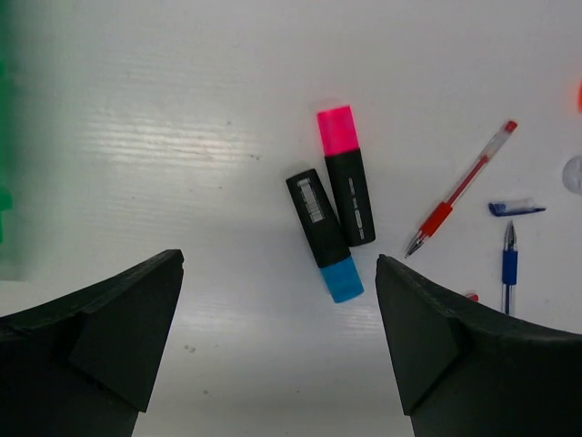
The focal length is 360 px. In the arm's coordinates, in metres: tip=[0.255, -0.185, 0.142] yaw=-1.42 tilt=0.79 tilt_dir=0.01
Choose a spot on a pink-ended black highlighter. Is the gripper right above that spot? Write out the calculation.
Pink-ended black highlighter: pixel (342, 152)
Going straight down, the gripper lands at: (260, 225)
Offset right in the image ≈ 0.058 m
Offset up in the image ≈ 0.056 m
Image right, in the arm's axes = (cos(yaw), sin(yaw)) = (cos(-1.42), sin(-1.42)) = (0.150, -0.989)
Image up, in the arm's axes = (-sin(yaw), cos(yaw)) = (0.989, 0.150)
Move = offset right × image right + offset up × image up = 0.058 × (0.150, -0.989) + 0.056 × (0.989, 0.150) = (0.064, -0.049) m
Goal = tip + move = (0.255, -0.185) + (0.064, -0.049) = (0.319, -0.234) m
Distance to move = √(0.064² + (-0.049)²) = 0.081 m
Lined up (within 0.02 m)? 0.081 ≥ 0.02, so no
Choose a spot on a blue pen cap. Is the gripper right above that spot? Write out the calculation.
Blue pen cap: pixel (340, 277)
Going straight down, the gripper lands at: (260, 225)
Offset right in the image ≈ 0.061 m
Offset up in the image ≈ -0.039 m
Image right, in the arm's axes = (cos(yaw), sin(yaw)) = (cos(-1.42), sin(-1.42)) = (0.150, -0.989)
Image up, in the arm's axes = (-sin(yaw), cos(yaw)) = (0.989, 0.150)
Move = offset right × image right + offset up × image up = 0.061 × (0.150, -0.989) + (-0.039) × (0.989, 0.150) = (-0.029, -0.066) m
Goal = tip + move = (0.255, -0.185) + (-0.029, -0.066) = (0.226, -0.251) m
Distance to move = √((-0.029)² + (-0.066)²) = 0.072 m
Lined up (within 0.02 m)? 0.072 ≥ 0.02, so no
